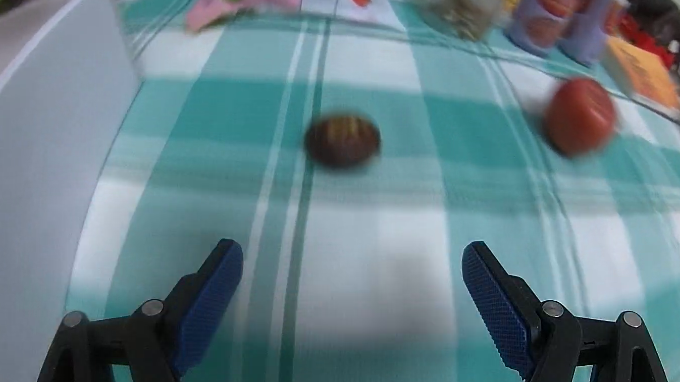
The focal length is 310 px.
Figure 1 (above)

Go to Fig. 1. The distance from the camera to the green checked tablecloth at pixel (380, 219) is 0.165 m.
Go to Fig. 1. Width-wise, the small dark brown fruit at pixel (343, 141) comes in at 0.044 m.
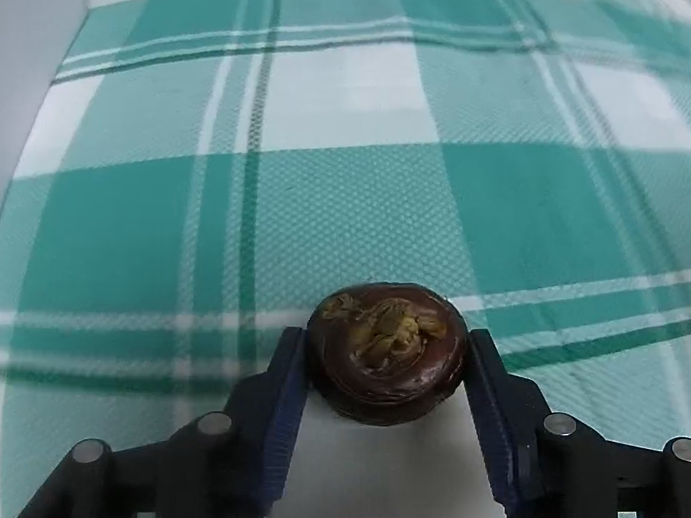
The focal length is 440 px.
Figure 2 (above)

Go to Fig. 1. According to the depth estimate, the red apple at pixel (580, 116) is 0.183 m from the camera.
